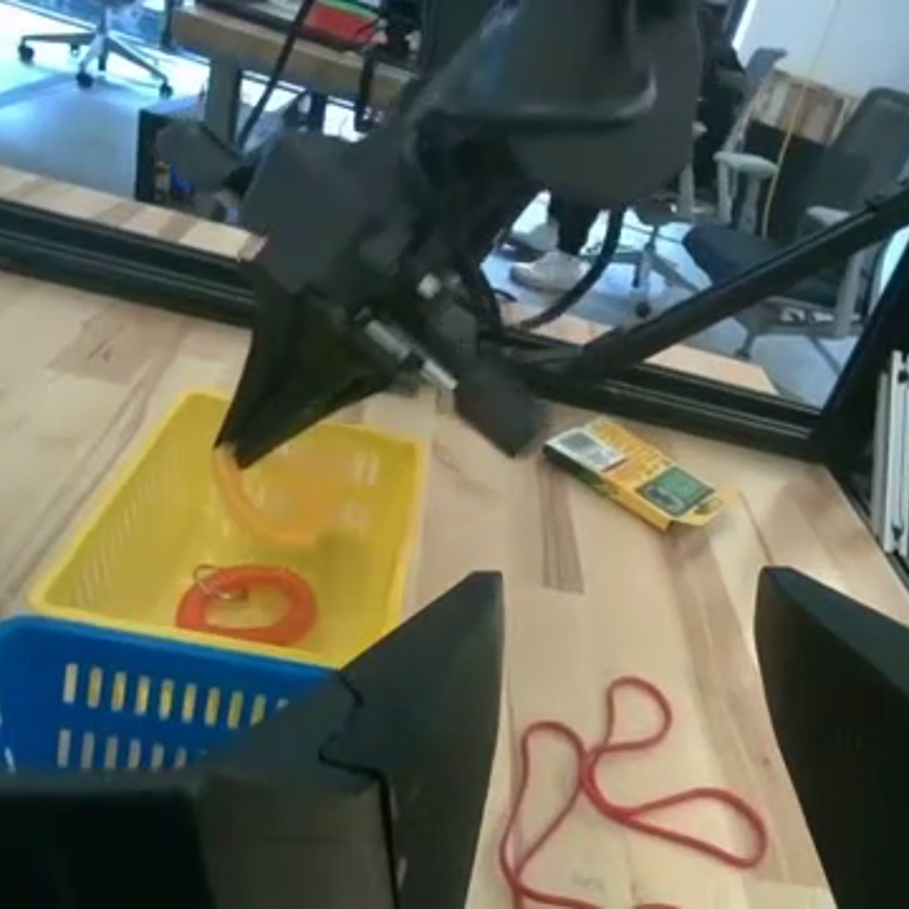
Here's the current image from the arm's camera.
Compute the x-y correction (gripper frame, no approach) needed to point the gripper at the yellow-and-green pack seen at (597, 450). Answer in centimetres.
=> 0.9 centimetres to the right, 12.3 centimetres down.
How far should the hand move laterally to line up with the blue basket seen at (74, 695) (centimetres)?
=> 16.3 centimetres to the left.
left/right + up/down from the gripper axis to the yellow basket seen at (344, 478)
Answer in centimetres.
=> 11.8 centimetres to the left, 8.6 centimetres down.
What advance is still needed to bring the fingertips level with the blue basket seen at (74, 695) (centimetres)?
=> 11.5 centimetres.
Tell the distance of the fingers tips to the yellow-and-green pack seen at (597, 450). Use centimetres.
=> 43.5 centimetres.
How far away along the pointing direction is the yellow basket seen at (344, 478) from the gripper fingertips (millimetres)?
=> 271 millimetres.
